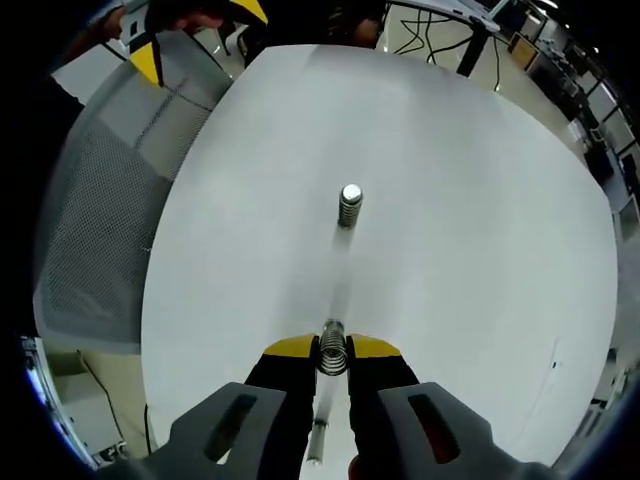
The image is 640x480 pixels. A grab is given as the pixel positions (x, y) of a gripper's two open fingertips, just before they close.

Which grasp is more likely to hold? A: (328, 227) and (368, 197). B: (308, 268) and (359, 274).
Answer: A

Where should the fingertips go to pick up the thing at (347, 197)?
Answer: [[325, 207], [373, 215]]

